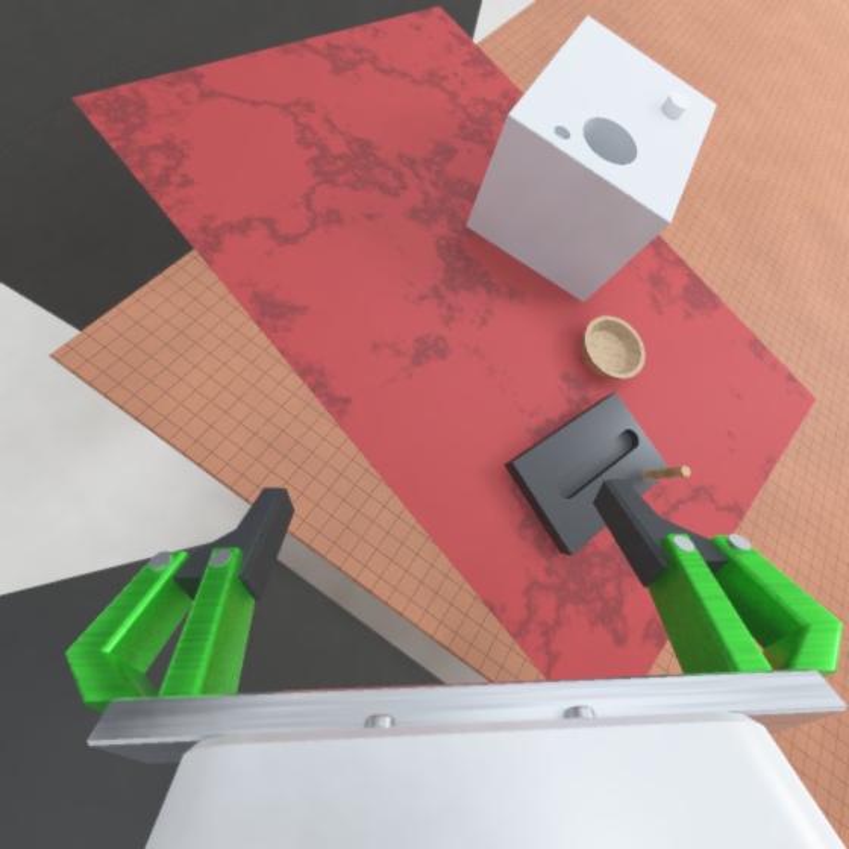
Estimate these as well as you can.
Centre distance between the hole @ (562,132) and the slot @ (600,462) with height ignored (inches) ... 7.3 inches
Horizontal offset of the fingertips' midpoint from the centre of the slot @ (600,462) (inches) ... 4.9 inches
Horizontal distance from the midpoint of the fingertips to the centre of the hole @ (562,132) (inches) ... 8.5 inches
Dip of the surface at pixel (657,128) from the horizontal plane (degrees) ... 0°
